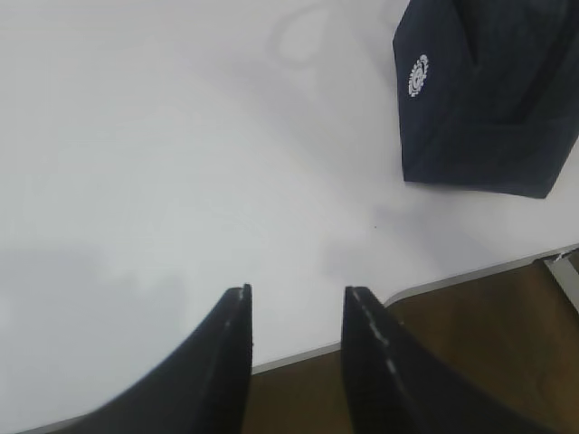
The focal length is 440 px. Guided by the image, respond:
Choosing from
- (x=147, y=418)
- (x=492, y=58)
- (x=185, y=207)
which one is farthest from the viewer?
(x=185, y=207)

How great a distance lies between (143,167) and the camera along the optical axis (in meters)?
0.424

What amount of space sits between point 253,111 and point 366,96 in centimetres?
12.1

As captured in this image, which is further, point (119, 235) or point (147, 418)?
point (119, 235)

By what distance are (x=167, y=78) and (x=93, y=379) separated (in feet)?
1.073

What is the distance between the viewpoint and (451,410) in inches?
2.59

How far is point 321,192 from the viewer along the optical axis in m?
0.399

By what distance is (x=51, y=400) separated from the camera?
303 millimetres

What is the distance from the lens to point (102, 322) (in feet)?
1.094

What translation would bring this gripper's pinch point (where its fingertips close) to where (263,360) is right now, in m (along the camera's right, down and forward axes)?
(-0.021, 0.080, 0.194)

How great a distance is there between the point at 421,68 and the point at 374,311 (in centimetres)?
31.7

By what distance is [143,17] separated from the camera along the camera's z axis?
582 mm

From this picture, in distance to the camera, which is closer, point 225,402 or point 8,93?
point 225,402

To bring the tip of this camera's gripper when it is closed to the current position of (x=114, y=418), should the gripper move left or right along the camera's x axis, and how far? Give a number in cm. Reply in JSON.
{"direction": "left", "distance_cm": 2.7}

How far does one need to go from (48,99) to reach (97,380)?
32.4 cm

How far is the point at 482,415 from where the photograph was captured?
0.065m

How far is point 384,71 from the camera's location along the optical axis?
498 millimetres

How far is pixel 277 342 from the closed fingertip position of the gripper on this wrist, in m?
0.211

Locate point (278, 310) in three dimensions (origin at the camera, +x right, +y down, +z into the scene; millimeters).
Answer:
(-9, 81, 334)

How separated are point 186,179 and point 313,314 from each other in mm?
175

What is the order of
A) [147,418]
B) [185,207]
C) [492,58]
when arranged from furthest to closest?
[185,207]
[492,58]
[147,418]

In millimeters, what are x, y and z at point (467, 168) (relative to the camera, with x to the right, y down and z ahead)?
(141, -27, 355)

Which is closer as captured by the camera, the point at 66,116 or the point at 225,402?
the point at 225,402

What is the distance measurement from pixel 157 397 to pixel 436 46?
0.345 metres

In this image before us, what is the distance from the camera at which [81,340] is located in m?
0.326

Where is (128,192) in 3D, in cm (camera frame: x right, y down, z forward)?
(-14.7, -0.9, 40.8)

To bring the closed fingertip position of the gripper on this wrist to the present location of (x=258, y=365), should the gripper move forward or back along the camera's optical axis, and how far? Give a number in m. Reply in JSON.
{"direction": "forward", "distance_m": 0.192}
